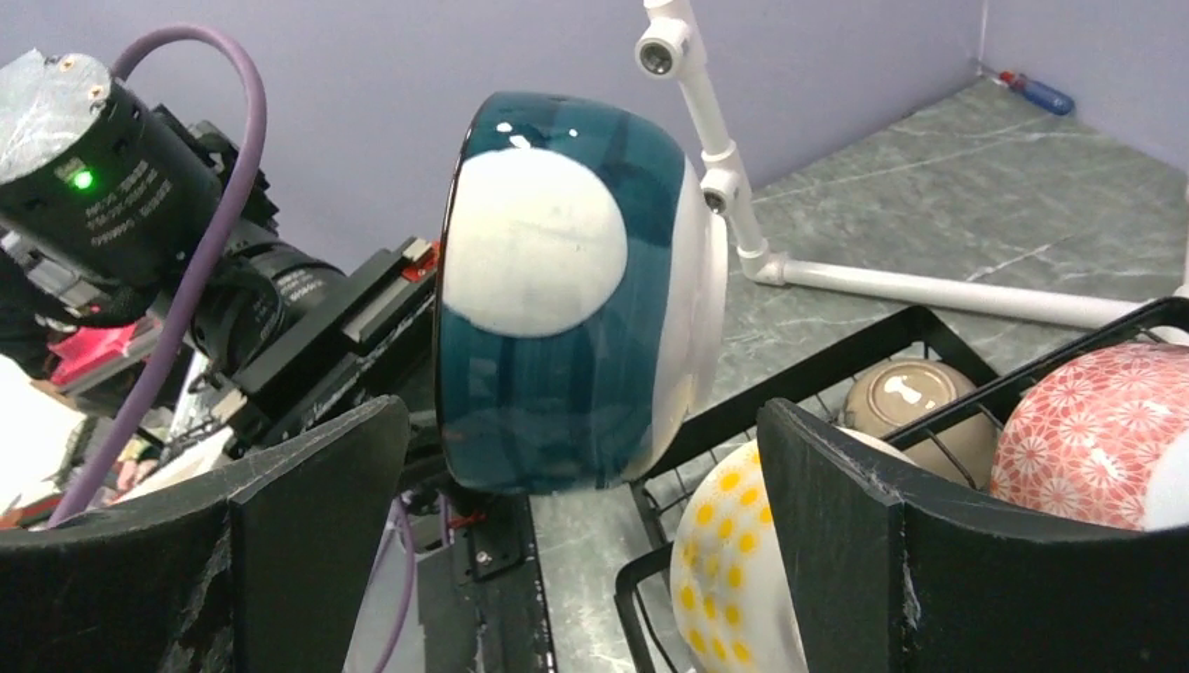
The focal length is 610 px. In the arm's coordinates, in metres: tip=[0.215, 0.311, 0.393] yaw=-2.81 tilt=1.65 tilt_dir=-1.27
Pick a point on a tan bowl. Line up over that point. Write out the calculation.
Tan bowl: pixel (902, 389)
Spot straight below the gripper: (582, 409)
Error right in the picture ≈ 0.122 m
Error up in the picture ≈ 0.194 m
Picture right, in the arm's axes = (cos(yaw), sin(yaw)) = (cos(-2.81), sin(-2.81)) = (-0.946, -0.326)
Picture up, in the arm's axes = (-sin(yaw), cos(yaw)) = (0.326, -0.946)
Move = error right × picture right + error up × picture up = 0.122 × (-0.946, -0.326) + 0.194 × (0.326, -0.946) = (-0.052, -0.223) m
Goal = tip + move = (0.215, 0.311) + (-0.052, -0.223) = (0.163, 0.088) m
Length of the move = √((-0.052)² + (-0.223)²) = 0.229 m
Lined up already (within 0.02 m)? 0.229 ≥ 0.02, so no
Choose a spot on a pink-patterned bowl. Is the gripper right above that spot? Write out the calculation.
Pink-patterned bowl: pixel (1091, 456)
Spot straight below the gripper: (582, 409)
Error right in the picture ≈ 0.131 m
Error up in the picture ≈ 0.016 m (measured in the arm's xy plane; from this camera angle, the point appears below the landing spot)
Picture right, in the arm's axes = (cos(yaw), sin(yaw)) = (cos(-2.81), sin(-2.81)) = (-0.946, -0.326)
Picture up, in the arm's axes = (-sin(yaw), cos(yaw)) = (0.326, -0.946)
Move = error right × picture right + error up × picture up = 0.131 × (-0.946, -0.326) + 0.016 × (0.326, -0.946) = (-0.119, -0.058) m
Goal = tip + move = (0.215, 0.311) + (-0.119, -0.058) = (0.096, 0.253) m
Length of the move = √((-0.119)² + (-0.058)²) = 0.132 m
Lined up (within 0.02 m)? 0.132 ≥ 0.02, so no
